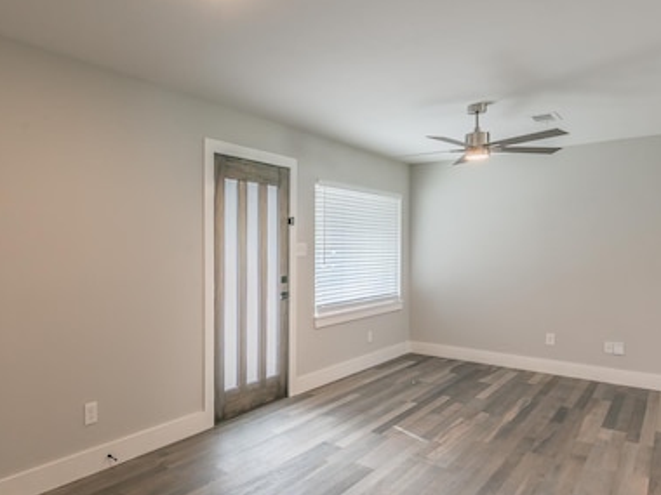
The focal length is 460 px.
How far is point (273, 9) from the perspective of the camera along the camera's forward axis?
221cm

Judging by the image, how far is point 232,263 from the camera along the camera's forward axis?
374 centimetres

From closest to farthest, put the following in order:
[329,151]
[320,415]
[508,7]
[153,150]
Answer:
1. [508,7]
2. [153,150]
3. [320,415]
4. [329,151]

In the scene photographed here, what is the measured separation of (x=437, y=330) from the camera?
629 cm

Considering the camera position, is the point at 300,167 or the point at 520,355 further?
the point at 520,355

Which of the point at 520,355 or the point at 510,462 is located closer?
the point at 510,462

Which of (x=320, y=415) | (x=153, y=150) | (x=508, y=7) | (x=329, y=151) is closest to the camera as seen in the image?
(x=508, y=7)

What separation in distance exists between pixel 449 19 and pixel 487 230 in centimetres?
383

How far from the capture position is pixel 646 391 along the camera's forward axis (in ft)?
16.6

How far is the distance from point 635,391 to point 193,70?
5108mm

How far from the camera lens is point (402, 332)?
6.31 m

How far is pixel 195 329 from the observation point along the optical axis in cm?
339

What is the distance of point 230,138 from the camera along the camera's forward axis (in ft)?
12.1

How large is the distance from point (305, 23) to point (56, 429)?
2679 mm

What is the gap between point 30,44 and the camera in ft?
7.93

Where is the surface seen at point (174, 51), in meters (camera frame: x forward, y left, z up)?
(2.59, 0.91, 1.14)

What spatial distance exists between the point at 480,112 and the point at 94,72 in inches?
117

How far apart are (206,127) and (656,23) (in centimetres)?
274

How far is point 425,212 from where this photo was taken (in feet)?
20.8

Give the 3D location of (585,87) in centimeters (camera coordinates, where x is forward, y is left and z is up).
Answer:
(357, -176, 113)

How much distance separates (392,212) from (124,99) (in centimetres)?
391

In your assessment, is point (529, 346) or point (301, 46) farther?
point (529, 346)

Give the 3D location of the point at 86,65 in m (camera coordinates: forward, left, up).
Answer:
(2.69, 1.53, 1.14)
